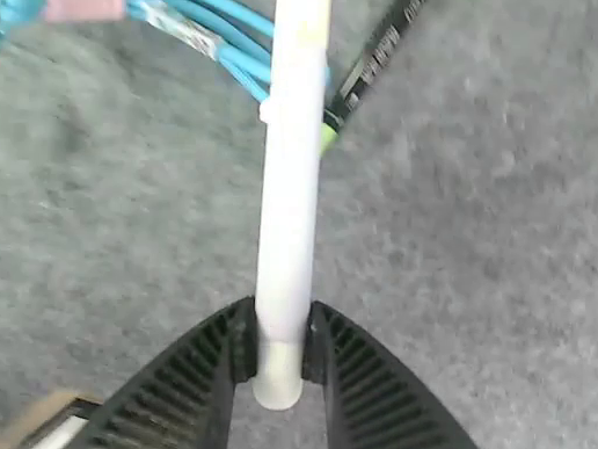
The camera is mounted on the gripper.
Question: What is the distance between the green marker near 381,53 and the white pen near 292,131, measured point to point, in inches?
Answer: I'd say 5.0 inches.

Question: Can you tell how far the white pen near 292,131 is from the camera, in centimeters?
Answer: Estimated at 12.0 centimeters.

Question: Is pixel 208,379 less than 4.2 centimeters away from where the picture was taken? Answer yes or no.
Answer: no

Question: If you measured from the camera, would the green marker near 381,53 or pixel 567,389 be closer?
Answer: The green marker near 381,53 is nearer.

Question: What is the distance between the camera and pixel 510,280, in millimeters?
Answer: It's roughly 252 millimeters from the lens.

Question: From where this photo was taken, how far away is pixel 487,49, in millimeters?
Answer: Roughly 232 millimeters from the viewpoint.

